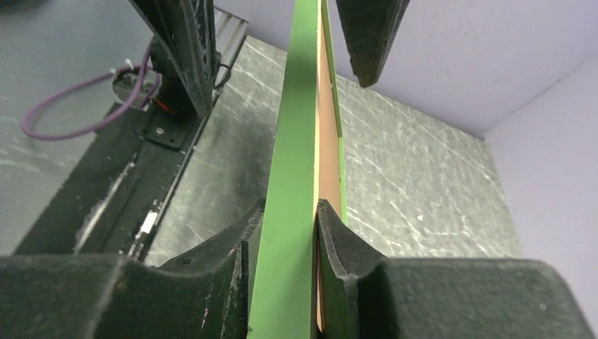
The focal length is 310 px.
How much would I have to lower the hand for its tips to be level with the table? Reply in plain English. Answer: The tool tip's height over the table is 11.5 inches.
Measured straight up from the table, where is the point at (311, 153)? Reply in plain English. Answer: Measured up from the table, the point at (311, 153) is at 12.6 inches.
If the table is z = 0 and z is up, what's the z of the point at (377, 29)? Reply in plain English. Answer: The point at (377, 29) is 13.8 inches above the table.
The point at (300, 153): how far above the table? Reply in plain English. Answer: Relative to the table, the height of the point at (300, 153) is 12.4 inches.
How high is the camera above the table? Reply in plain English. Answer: The lens's height over the table is 16.5 inches.
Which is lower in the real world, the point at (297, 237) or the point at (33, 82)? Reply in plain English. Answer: The one that's lower is the point at (33, 82).
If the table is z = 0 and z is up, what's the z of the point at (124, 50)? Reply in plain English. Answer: Relative to the table, the height of the point at (124, 50) is 0.0 inches.
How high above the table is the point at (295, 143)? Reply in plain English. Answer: Measured up from the table, the point at (295, 143) is at 12.4 inches.
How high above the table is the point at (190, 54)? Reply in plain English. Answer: Measured up from the table, the point at (190, 54) is at 13.4 inches.
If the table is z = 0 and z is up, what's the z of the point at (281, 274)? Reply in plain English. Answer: Relative to the table, the height of the point at (281, 274) is 12.6 inches.
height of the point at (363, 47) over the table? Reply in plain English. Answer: The point at (363, 47) is 13.3 inches above the table.
